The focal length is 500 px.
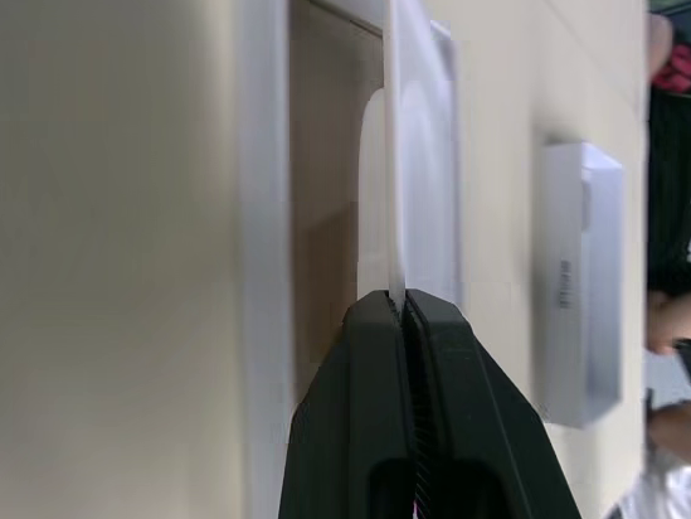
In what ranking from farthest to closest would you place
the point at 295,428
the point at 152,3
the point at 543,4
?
1. the point at 543,4
2. the point at 152,3
3. the point at 295,428

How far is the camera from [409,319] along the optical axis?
83mm

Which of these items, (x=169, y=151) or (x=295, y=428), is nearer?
(x=295, y=428)

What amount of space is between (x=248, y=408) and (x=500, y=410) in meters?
0.083

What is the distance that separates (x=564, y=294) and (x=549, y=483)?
27.2cm

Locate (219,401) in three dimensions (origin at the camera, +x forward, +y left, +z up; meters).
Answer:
(0.125, 0.032, -0.036)

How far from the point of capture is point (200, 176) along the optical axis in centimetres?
12.2

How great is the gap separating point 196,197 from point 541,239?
0.779 ft

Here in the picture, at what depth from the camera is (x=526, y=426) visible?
6.4cm

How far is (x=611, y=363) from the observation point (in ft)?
1.170

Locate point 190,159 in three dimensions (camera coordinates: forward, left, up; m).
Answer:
(0.120, 0.037, 0.024)

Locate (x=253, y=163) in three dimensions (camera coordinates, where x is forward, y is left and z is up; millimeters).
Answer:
(130, 24, 25)

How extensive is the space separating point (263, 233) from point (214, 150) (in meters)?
0.025

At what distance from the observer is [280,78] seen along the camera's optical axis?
12.9cm

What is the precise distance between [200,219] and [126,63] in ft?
0.124

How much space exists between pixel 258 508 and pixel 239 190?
8.7 cm

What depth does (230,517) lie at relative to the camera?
0.423ft

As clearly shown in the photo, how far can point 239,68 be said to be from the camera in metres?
0.128

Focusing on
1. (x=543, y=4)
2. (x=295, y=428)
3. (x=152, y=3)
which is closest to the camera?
(x=295, y=428)

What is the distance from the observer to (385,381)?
0.067 meters

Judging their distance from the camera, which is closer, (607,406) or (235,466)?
(235,466)

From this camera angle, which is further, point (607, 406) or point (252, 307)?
point (607, 406)

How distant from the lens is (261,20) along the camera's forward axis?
12.8 centimetres
